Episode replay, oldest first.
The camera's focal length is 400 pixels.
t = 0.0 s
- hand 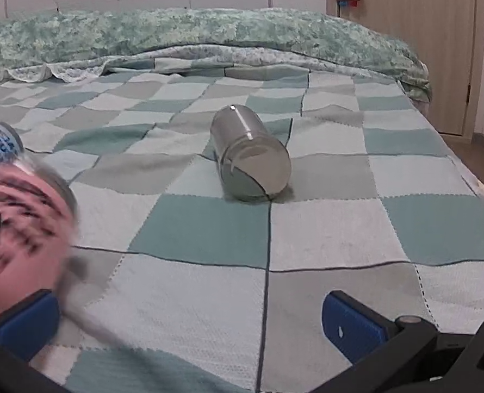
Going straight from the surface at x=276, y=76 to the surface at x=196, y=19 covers 314mm.
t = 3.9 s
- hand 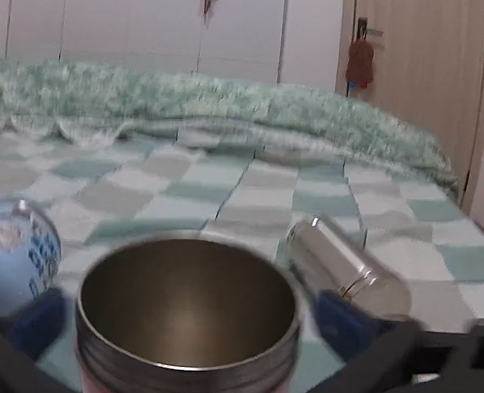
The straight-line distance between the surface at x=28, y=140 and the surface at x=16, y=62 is 560mm.
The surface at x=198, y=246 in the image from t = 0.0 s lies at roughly 298mm from the camera.
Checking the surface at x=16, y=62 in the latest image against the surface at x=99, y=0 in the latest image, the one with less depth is the surface at x=16, y=62 in the latest image.
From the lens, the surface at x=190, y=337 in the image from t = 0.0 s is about 206mm away.
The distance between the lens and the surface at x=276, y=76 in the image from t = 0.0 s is 916mm.
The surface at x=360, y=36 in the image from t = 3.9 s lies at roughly 1989mm from the camera.
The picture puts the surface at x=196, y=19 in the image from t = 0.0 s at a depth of 1035mm.
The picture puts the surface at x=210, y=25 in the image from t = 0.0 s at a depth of 1009mm.
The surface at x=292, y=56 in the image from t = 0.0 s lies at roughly 944mm from the camera.
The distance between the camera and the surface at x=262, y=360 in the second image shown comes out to 104mm.
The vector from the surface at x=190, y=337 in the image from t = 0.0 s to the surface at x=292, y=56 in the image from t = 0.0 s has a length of 861mm.
